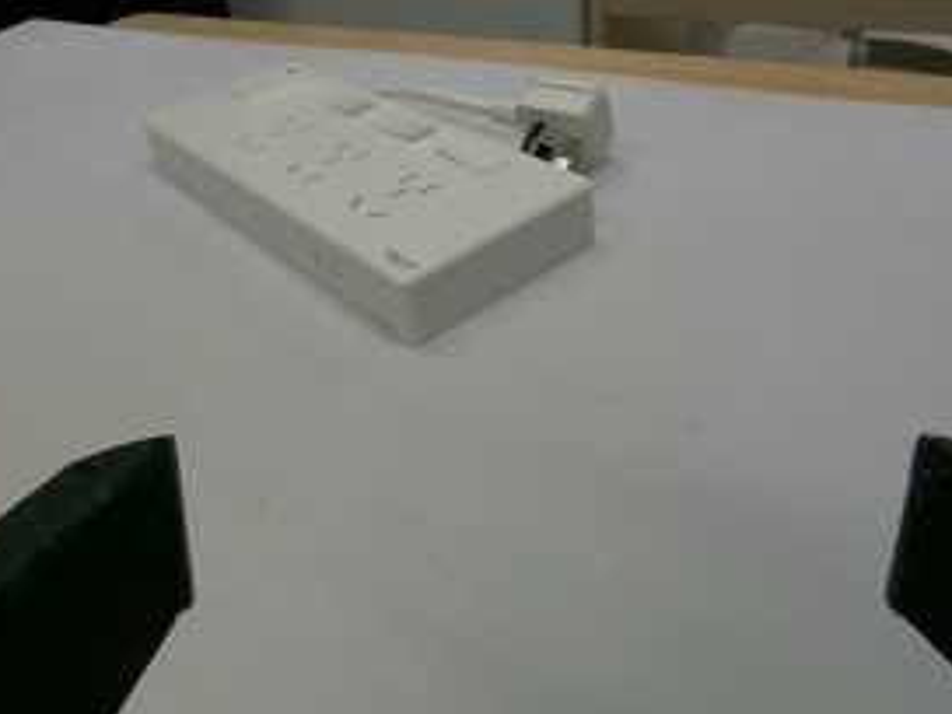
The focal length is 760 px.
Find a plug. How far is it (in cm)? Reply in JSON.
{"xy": [565, 113], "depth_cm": 30.0}
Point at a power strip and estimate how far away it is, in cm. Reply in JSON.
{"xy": [404, 208], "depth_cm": 26.6}
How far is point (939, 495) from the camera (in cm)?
8.7
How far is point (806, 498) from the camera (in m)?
0.19
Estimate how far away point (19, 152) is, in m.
0.41
